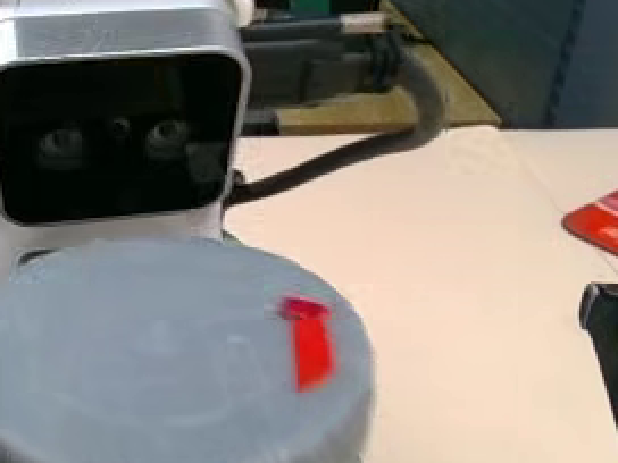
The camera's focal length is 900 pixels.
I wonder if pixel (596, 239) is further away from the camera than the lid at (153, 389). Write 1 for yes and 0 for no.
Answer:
1
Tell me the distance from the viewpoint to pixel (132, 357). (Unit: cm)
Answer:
9 cm
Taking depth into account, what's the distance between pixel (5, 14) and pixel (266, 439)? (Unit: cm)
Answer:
9 cm
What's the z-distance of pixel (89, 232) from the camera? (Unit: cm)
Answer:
17 cm
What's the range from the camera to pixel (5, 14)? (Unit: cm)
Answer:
14 cm
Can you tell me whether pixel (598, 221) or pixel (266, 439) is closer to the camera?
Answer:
pixel (266, 439)
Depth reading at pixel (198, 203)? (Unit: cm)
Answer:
17 cm
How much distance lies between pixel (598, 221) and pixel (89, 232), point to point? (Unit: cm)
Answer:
48 cm
